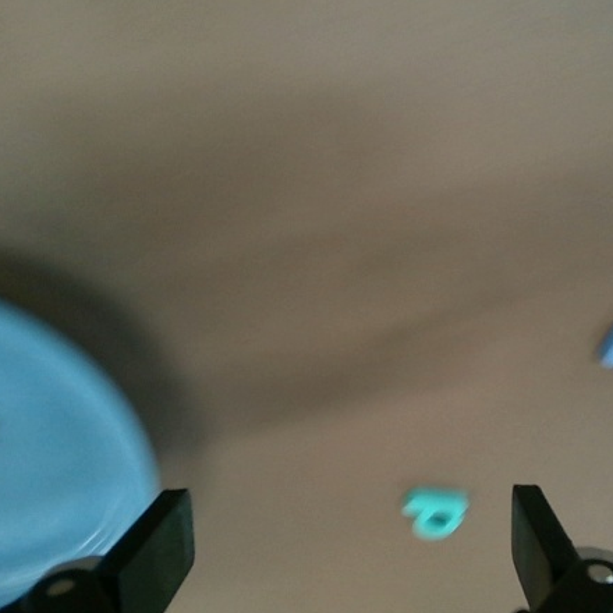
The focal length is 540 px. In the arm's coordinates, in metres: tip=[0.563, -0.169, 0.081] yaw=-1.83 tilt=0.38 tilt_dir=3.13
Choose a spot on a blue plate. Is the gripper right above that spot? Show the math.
Blue plate: at (60, 478)
Going straight down, the gripper lands at: (346, 349)
Offset right in the picture ≈ -0.136 m
Offset up in the picture ≈ -0.055 m
Picture right, in the arm's axes = (cos(yaw), sin(yaw)) = (cos(-1.83), sin(-1.83)) = (-0.256, -0.967)
Picture up, in the arm's axes = (-sin(yaw), cos(yaw)) = (0.967, -0.256)
Move = offset right × picture right + offset up × picture up = -0.136 × (-0.256, -0.967) + (-0.055) × (0.967, -0.256) = (-0.018, 0.146) m
New position = tip + move = (0.563, -0.169) + (-0.018, 0.146) = (0.545, -0.023) m
Length of the move = √((-0.018)² + 0.146²) = 0.147 m
Lined up (within 0.02 m)? 0.147 ≥ 0.02, so no
